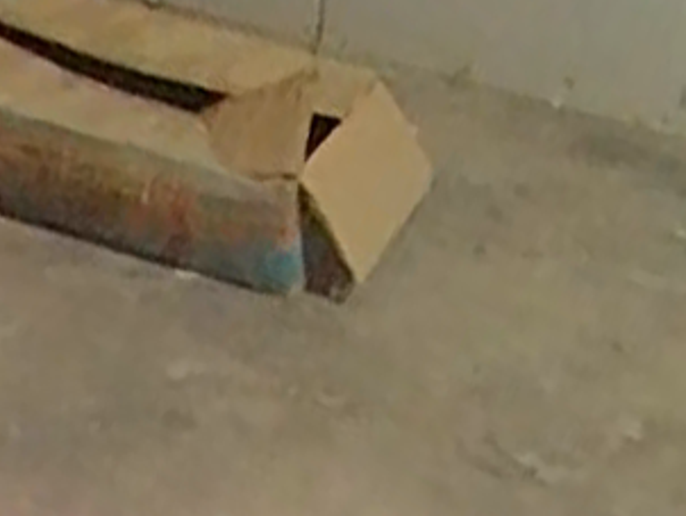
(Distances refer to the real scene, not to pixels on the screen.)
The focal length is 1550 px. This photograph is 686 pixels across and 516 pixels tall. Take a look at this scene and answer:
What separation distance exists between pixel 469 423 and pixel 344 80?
1.514ft

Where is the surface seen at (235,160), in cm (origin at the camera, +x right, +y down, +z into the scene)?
(-12.0, -10.8, 171.1)

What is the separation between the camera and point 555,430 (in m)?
1.51

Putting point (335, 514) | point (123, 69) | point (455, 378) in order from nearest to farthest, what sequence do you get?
point (335, 514) → point (455, 378) → point (123, 69)

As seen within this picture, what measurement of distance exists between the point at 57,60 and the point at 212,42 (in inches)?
8.02

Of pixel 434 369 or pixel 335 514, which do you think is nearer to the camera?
pixel 335 514

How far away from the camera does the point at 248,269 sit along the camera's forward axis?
170.0 cm

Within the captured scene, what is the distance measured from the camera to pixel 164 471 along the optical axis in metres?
1.46

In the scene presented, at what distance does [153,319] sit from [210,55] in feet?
1.24

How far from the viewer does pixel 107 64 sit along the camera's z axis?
1.88 m

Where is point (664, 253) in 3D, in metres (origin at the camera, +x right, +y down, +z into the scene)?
(0.414, -0.006, 2.027)

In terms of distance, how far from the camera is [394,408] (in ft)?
5.06

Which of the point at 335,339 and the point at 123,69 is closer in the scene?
the point at 335,339

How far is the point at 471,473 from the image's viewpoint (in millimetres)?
1510

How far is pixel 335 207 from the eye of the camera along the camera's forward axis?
1665mm

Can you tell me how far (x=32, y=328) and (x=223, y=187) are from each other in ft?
0.86

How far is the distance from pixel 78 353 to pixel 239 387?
0.589 feet

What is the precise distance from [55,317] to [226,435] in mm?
283

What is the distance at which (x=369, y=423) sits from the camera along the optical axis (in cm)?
155.2

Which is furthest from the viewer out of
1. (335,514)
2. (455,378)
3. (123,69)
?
(123,69)

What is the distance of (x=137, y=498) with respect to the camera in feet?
4.69

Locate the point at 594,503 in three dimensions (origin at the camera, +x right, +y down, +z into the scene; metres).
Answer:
(0.233, 0.228, 1.462)
